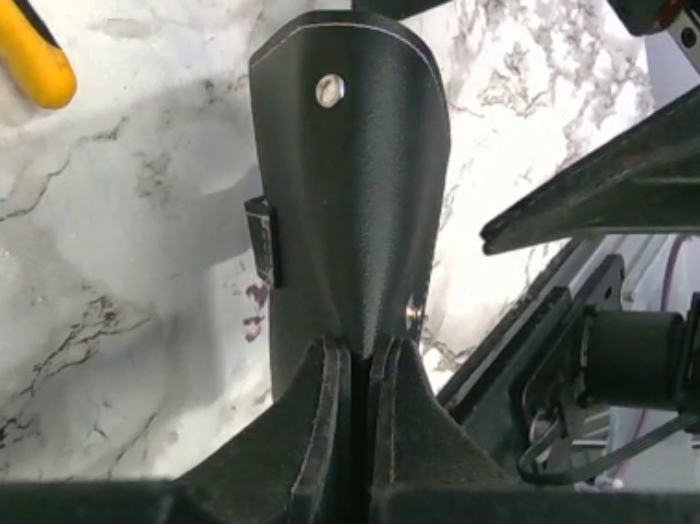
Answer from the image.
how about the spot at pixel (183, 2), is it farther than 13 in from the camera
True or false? false
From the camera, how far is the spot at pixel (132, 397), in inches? 8.0 in
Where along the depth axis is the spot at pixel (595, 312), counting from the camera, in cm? 46.0 cm
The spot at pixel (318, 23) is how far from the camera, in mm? 141 mm
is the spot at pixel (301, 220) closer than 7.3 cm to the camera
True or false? false
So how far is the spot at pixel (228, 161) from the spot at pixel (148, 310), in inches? 2.2 in
